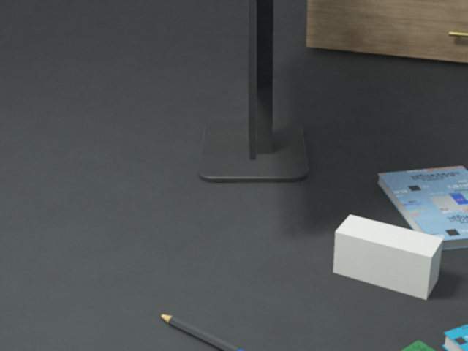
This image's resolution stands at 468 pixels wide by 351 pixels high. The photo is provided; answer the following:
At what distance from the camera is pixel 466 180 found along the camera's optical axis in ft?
3.431

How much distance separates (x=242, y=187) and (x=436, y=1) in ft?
2.346

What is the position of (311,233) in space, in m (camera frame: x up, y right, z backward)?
(-0.076, 0.102, -0.950)

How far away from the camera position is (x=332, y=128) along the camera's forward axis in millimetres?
1268

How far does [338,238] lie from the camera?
845mm

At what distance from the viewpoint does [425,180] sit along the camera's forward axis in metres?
1.050

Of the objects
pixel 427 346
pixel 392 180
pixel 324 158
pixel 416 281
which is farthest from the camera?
pixel 324 158

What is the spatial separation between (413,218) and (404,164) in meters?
0.198

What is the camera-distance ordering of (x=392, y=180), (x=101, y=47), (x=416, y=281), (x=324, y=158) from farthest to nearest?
(x=101, y=47), (x=324, y=158), (x=392, y=180), (x=416, y=281)

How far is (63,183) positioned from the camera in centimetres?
109.2

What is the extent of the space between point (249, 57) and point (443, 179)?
40.0 cm

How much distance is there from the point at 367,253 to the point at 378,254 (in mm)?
13

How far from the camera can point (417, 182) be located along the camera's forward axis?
1.044 metres

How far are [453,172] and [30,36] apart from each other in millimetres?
1195

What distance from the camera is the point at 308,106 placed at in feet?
4.479

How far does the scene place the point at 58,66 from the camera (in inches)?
63.34

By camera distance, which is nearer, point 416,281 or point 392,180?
point 416,281

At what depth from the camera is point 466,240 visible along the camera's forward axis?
91.0 cm

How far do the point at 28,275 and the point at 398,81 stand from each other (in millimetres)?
902

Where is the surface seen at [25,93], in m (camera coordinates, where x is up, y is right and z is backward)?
(0.166, -0.419, -1.457)

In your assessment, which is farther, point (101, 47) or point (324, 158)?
point (101, 47)

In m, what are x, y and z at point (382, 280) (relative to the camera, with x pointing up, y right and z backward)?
(-0.122, 0.171, -0.837)

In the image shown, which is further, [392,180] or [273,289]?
[392,180]
